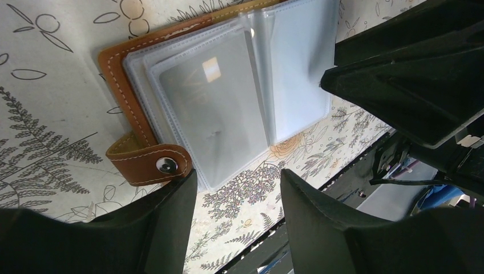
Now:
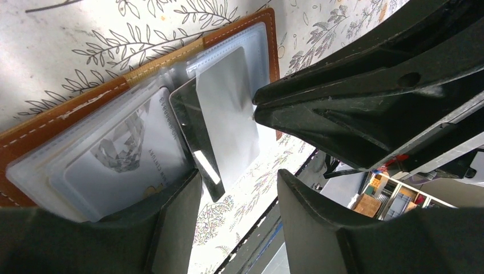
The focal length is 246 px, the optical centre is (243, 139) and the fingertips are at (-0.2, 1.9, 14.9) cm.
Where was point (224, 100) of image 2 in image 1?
[295, 56]
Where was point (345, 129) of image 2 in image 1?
[409, 98]
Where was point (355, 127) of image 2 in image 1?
[421, 95]
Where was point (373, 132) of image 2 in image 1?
[440, 102]
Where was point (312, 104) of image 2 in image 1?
[375, 69]
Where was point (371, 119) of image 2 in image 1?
[440, 89]
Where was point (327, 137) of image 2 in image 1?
[390, 107]
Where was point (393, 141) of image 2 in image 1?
[463, 112]
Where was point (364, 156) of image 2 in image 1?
[430, 132]
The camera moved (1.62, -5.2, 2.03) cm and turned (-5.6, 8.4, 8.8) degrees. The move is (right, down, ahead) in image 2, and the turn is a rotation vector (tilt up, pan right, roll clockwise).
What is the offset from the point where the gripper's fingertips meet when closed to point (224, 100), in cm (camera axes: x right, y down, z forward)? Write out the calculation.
In image 1: (295, 56)
Lens distortion: small
Without the rotation = (295, 56) rotated by (5.6, -8.4, -8.8) degrees = (244, 25)
Parallax in y = 25 - 100 = -75 px
Pixels from centre = 25 - 139 = -114 px
Depth = (focal length * move down - pixels from centre * move ahead) / parallax = (246 * (-5.2) - (-114) * 2.03) / (-75) = (-1279.2 - (-231.42)) / (-75) = -1047.78 / (-75) = 14.0 cm
Right of the camera = (x - centre x) * depth / focal length = (224 - 243) * 14.0 / 246 = -1.1 cm
Down from the camera = (y - centre y) * depth / focal length = (100 - 139) * 14.0 / 246 = -2.2 cm
Offset = (right, down, depth) - fingertips = (-1.1, -2.2, 14.0) - (-0.2, 1.9, 14.9) = (-0.9, -4.1, -0.9) cm
Would closing now pinch that exact spot? no
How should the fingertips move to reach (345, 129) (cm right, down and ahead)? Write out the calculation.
In image 1: (409, 98)
Lens distortion: small
Without the rotation = (409, 98) rotated by (5.6, -8.4, -8.8) degrees = (355, 56)
Parallax in y = 56 - 129 = -73 px
Pixels from centre = 56 - 139 = -83 px
Depth = (focal length * move down - pixels from centre * move ahead) / parallax = (246 * (-5.2) - (-83) * 2.03) / (-73) = (-1279.2 - (-168.49)) / (-73) = -1110.71 / (-73) = 15.2 cm
Right of the camera = (x - centre x) * depth / focal length = (345 - 243) * 15.2 / 246 = 6.3 cm
Down from the camera = (y - centre y) * depth / focal length = (129 - 139) * 15.2 / 246 = -0.6 cm
Offset = (right, down, depth) - fingertips = (6.3, -0.6, 15.2) - (-0.2, 1.9, 14.9) = (6.5, -2.5, 0.3) cm
Would closing now pinch that exact spot? no
